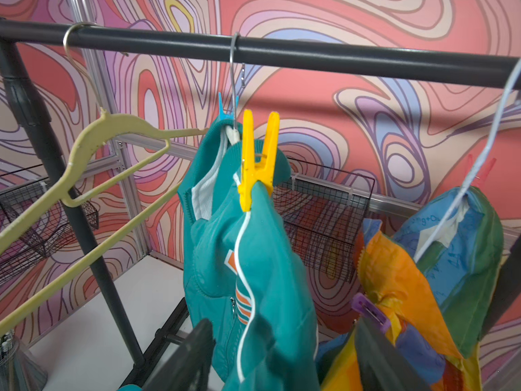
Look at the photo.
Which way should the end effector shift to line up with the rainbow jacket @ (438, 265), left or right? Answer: right
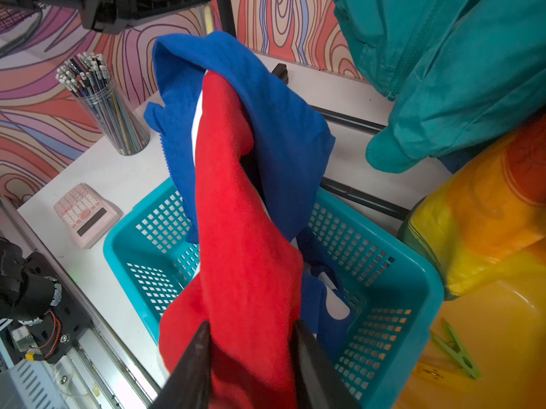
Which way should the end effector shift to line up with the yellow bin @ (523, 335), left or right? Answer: right
